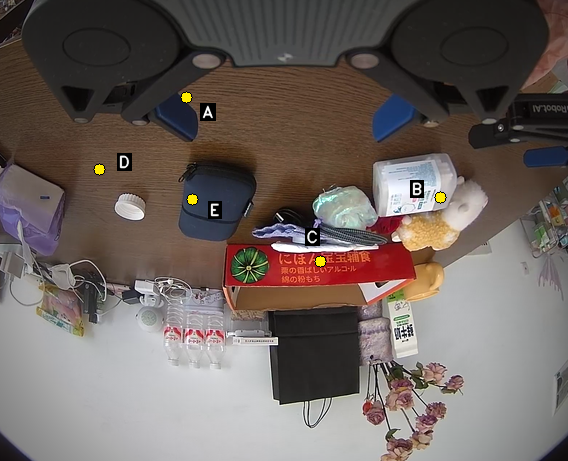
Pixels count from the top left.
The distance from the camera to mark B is 0.25 m.
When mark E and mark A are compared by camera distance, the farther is mark E.
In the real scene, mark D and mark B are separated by 0.37 m, point to point.
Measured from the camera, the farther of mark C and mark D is mark C.
